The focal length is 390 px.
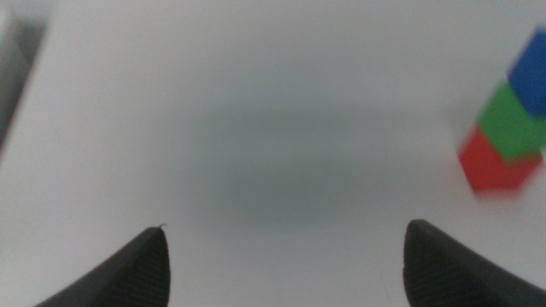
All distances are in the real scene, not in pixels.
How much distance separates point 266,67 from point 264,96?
5.7cm

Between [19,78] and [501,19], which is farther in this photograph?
[501,19]

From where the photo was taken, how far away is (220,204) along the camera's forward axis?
0.379 m

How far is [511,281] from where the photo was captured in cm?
8.1

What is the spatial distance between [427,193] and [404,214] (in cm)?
4.0

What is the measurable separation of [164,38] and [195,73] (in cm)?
8.7

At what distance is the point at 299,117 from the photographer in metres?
0.463

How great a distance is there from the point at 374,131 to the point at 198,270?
0.254 metres

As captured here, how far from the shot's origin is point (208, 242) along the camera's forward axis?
0.354 metres

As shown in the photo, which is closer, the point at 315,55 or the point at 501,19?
the point at 315,55

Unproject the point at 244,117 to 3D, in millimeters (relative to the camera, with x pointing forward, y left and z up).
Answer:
(456, 33, 43)

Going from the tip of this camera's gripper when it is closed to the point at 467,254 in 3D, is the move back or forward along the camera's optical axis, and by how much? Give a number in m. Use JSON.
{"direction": "back", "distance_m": 0.026}

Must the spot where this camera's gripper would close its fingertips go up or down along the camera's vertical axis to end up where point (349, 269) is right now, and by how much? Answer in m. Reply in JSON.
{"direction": "down", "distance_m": 0.073}

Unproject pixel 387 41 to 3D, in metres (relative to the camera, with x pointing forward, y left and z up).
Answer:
(0.577, -0.171, 0.167)

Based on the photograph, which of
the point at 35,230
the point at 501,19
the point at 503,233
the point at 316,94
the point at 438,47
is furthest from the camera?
the point at 501,19

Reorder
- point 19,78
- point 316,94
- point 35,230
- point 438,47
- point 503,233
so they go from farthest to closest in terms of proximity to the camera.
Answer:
point 438,47 → point 19,78 → point 316,94 → point 503,233 → point 35,230

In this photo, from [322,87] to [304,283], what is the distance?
0.855ft

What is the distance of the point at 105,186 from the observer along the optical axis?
0.383m

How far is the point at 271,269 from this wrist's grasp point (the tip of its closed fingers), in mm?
234

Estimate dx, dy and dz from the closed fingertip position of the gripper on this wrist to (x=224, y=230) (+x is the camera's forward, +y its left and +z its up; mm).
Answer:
(243, 49, -41)

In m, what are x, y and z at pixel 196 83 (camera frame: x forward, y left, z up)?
(0.486, 0.095, 0.088)

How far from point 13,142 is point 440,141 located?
1.547 feet

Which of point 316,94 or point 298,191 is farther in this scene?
point 316,94

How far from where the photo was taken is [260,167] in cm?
41.1

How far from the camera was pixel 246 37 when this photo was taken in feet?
1.826

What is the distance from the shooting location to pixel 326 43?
1.841ft

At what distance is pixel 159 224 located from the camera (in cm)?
36.2
